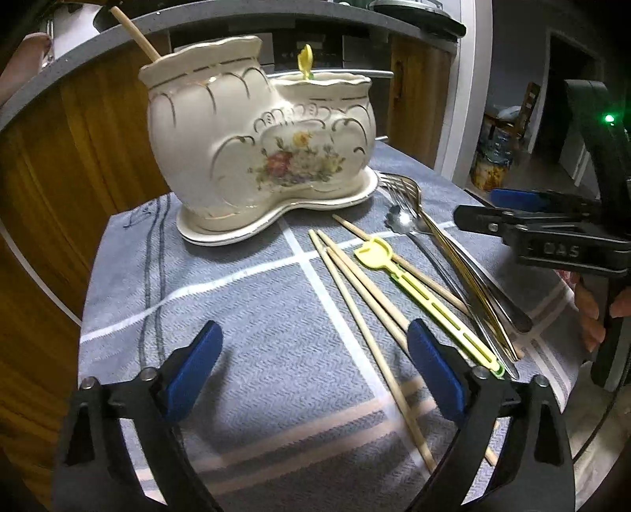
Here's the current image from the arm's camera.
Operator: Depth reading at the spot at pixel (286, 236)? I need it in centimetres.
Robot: 20.0 cm
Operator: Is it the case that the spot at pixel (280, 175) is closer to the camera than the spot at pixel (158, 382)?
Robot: no
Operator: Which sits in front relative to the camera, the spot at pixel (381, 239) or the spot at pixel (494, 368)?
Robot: the spot at pixel (494, 368)
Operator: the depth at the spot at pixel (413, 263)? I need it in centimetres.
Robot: 17.4 cm
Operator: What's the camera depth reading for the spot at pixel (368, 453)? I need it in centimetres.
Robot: 9.0 cm
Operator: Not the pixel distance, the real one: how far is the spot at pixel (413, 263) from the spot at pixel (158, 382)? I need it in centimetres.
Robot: 17.5 cm
